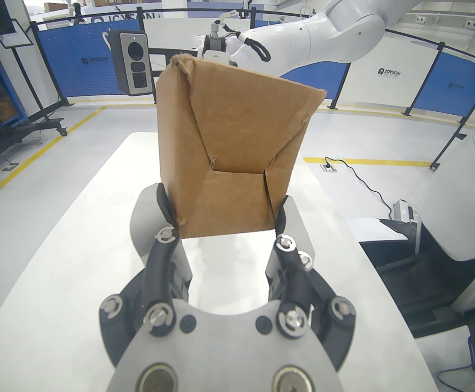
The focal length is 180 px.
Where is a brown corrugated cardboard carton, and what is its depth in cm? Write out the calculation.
Position in the image: (231, 127)
Endpoints: (204, 236), (245, 70)
Apparent span = sqrt((245 - 204)**2 + (236 - 70)**2) = 171 px
Real span ~ 9.0 cm
Distance = focal length * real span / apparent span = 180 * 9.0 / 171 = 9.5 cm
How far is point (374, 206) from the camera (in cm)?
132.4
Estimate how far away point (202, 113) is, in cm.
8.2
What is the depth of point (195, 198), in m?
0.10
